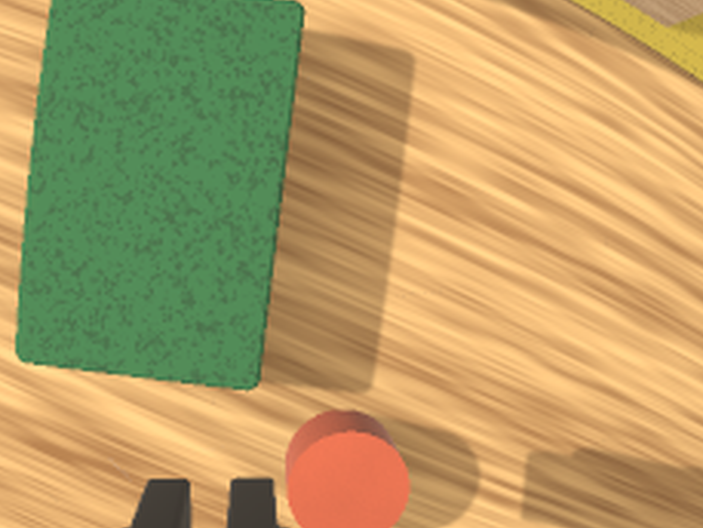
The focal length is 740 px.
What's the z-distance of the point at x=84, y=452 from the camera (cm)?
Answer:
That's 22.1 cm.
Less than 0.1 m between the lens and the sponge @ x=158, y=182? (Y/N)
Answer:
N
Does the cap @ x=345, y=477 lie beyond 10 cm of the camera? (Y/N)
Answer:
Y
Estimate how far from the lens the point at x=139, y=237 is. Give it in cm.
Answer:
That's 18.8 cm.
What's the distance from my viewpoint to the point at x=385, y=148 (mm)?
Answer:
Around 224 mm.
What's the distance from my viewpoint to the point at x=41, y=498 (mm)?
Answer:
It's about 220 mm away.
